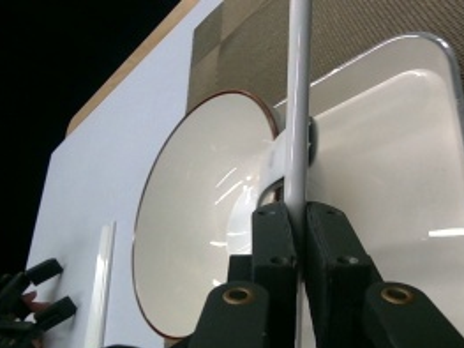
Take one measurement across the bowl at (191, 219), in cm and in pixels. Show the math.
True size: about 11.4 cm
Opposite edges: (168, 338), (226, 92)
Apparent size = sqrt((226 - 168)^2 + (338 - 92)^2) = 253 px
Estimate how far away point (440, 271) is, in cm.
15.4
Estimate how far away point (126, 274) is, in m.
0.368
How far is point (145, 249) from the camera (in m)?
0.211
